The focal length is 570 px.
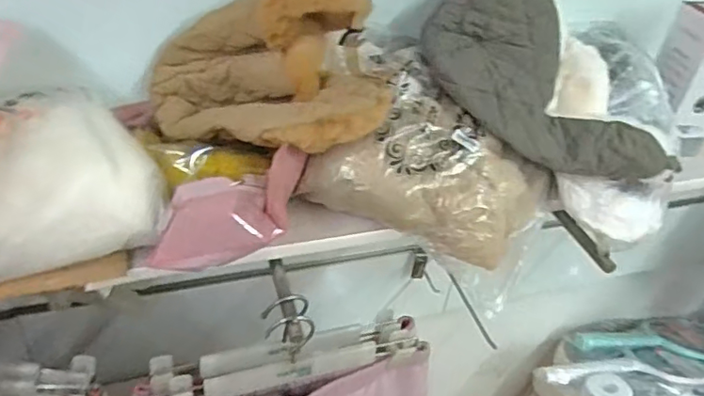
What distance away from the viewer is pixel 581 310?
1.502 meters

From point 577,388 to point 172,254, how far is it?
1.061m

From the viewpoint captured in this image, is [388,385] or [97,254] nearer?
[97,254]

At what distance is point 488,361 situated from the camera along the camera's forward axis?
1.521 metres

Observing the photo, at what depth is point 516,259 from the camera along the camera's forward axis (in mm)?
685

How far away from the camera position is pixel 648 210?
70.5 cm

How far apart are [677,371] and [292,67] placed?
126.8 cm

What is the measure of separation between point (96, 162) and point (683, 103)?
2.500 feet

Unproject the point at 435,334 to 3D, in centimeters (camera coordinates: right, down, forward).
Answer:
(20.5, 33.7, 142.4)

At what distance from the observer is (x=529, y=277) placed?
1476mm

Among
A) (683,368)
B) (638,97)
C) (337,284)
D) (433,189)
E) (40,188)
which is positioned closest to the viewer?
(40,188)

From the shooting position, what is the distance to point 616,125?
2.221 feet

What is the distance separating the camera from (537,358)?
153.6 centimetres

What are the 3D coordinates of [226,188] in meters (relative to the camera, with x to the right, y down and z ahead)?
(-0.127, -0.010, 0.569)

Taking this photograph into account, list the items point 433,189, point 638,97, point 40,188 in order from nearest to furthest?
point 40,188, point 433,189, point 638,97

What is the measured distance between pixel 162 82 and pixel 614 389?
1157 millimetres

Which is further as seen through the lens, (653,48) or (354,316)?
(354,316)

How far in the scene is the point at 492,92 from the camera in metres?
0.674

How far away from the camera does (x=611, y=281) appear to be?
1.484m

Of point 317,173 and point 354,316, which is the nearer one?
point 317,173

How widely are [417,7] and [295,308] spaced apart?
15.83 inches

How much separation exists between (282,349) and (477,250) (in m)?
0.250

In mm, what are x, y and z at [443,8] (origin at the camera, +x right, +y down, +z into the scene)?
(110, -228, 682)
